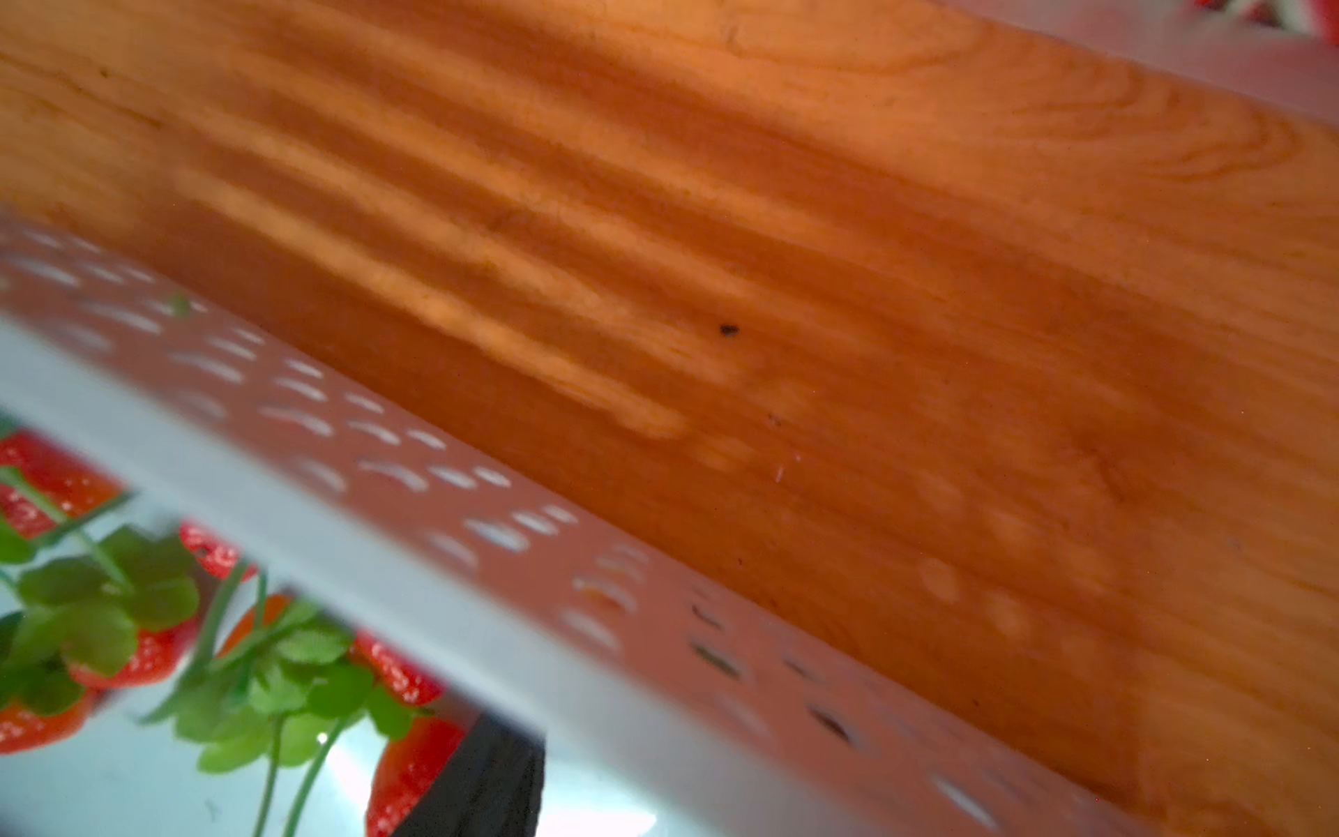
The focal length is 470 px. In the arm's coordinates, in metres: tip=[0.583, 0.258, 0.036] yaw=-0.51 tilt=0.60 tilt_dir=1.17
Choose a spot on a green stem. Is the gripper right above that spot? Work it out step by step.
Green stem: pixel (309, 780)
Where the gripper would land: (663, 653)
Gap right in the image ≈ -0.082 m
Gap up in the image ≈ -0.029 m
Image right, in the arm's axes = (cos(yaw), sin(yaw)) = (cos(-0.51), sin(-0.51)) = (0.873, -0.488)
Image up, in the arm's axes = (-sin(yaw), cos(yaw)) = (0.488, 0.873)
Move = gap right × image right + gap up × image up = -0.082 × (0.873, -0.488) + (-0.029) × (0.488, 0.873) = (-0.086, 0.015) m
New position = tip + move = (0.583, 0.258) + (-0.086, 0.015) = (0.497, 0.273) m
Length of the move = √((-0.086)² + 0.015²) = 0.087 m
Lined up (within 0.02 m)? 0.087 ≥ 0.02, so no
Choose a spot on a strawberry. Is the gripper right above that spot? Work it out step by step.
Strawberry: pixel (216, 568)
Where the gripper would land: (663, 653)
Gap right in the image ≈ -0.101 m
Gap up in the image ≈ 0.018 m
Image right, in the arm's axes = (cos(yaw), sin(yaw)) = (cos(-0.51), sin(-0.51)) = (0.873, -0.488)
Image up, in the arm's axes = (-sin(yaw), cos(yaw)) = (0.488, 0.873)
Move = gap right × image right + gap up × image up = -0.101 × (0.873, -0.488) + 0.018 × (0.488, 0.873) = (-0.079, 0.065) m
New position = tip + move = (0.583, 0.258) + (-0.079, 0.065) = (0.504, 0.323) m
Length of the move = √((-0.079)² + 0.065²) = 0.102 m
Lined up (within 0.02 m)? 0.102 ≥ 0.02, so no
